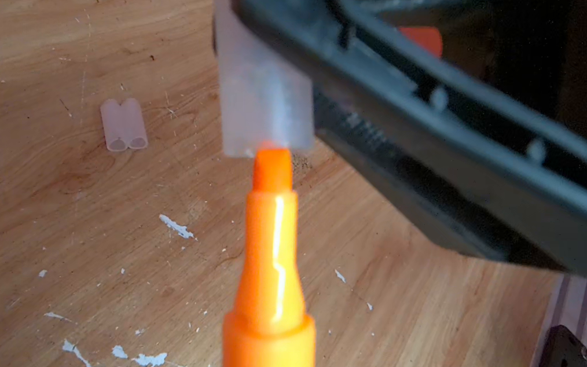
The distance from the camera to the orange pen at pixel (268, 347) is 59 mm.
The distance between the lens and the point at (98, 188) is 269 mm.
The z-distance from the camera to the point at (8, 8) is 313 mm.
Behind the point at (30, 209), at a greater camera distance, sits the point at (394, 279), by 112 mm.
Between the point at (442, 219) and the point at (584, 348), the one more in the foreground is the point at (442, 219).
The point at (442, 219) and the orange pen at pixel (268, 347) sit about 49 mm from each other.
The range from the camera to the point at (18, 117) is 269 mm.
